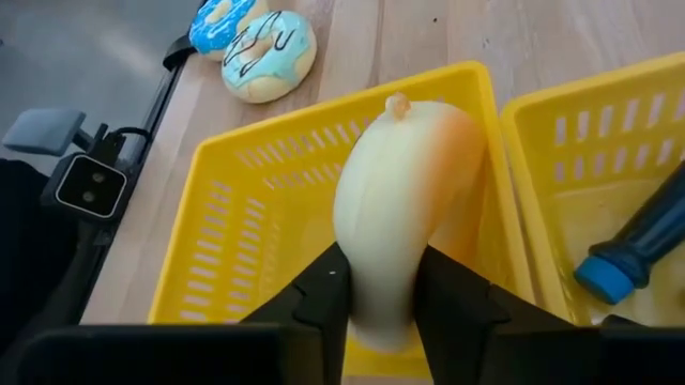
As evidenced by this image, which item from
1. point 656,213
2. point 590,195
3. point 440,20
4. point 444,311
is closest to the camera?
point 444,311

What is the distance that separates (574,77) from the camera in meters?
0.174

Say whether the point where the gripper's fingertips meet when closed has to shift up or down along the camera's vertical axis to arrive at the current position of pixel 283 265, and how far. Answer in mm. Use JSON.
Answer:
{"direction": "down", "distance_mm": 22}

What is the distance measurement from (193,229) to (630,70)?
184 mm

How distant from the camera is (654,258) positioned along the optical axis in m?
0.118

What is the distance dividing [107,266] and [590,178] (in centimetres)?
32.9

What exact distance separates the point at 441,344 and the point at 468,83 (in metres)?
0.097

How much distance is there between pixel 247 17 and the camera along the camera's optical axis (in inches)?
12.04

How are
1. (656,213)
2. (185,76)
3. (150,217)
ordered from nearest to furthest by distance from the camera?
(656,213) → (150,217) → (185,76)

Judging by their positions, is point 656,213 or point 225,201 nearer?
point 656,213

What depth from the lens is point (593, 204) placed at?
0.468ft

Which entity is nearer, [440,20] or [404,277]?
[404,277]

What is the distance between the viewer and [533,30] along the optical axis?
19.7cm

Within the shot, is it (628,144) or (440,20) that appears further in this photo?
(440,20)

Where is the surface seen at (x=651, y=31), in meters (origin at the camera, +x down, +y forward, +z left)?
(-0.080, 0.167, -0.149)

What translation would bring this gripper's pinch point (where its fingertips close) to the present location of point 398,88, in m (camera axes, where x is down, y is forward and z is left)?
(-0.063, 0.033, -0.012)

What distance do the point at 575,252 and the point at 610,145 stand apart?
43 millimetres

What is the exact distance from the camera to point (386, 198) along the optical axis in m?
0.079

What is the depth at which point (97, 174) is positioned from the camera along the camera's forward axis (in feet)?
0.937

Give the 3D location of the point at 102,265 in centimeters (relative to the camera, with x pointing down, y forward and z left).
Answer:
(5.8, 28.5, 20.1)

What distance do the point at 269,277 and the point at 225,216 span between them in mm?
43

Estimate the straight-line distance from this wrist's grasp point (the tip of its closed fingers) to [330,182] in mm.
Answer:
93

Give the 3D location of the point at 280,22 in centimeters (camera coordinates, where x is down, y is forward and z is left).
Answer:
(-13.3, 26.6, 4.9)

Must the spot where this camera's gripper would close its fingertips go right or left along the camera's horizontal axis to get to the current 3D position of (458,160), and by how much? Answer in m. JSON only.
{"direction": "right", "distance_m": 0.020}

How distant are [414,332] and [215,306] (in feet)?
0.376

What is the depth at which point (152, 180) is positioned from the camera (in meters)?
0.304

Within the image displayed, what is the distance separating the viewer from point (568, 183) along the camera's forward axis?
14.4 centimetres
